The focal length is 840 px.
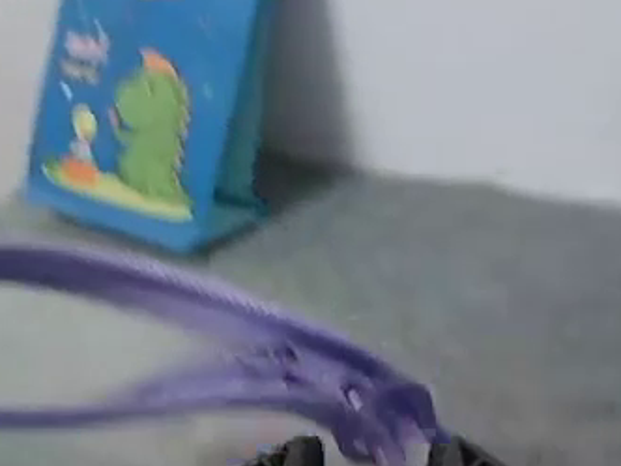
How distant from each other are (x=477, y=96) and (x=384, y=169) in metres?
0.101

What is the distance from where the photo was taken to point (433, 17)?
533 millimetres

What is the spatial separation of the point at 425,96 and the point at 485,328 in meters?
0.196

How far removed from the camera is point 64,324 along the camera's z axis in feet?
1.690

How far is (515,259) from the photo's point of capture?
47.4 cm

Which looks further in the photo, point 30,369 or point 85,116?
point 85,116

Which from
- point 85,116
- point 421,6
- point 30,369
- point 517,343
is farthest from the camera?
point 85,116

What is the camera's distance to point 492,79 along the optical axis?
0.526 m

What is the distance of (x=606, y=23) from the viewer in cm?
46.3

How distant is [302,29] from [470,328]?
27.1 cm

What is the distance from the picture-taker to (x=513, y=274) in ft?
1.512

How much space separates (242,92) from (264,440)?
24.2cm

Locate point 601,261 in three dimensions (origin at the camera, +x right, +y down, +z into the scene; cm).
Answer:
(16.1, 1.5, 45.4)

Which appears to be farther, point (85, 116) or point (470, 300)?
point (85, 116)

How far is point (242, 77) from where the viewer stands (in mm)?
541

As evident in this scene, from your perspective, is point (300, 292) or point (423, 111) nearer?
point (300, 292)

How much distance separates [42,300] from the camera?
0.547 m

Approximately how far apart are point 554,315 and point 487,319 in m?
0.035

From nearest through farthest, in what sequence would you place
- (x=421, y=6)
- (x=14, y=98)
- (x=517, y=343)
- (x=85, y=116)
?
(x=517, y=343), (x=421, y=6), (x=85, y=116), (x=14, y=98)

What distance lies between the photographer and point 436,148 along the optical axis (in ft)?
1.895

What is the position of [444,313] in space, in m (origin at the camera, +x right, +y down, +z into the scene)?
(0.071, 0.043, 0.443)

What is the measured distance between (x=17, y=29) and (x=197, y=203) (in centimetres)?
36.9

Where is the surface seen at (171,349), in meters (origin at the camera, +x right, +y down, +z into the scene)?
(-0.076, 0.064, 0.468)
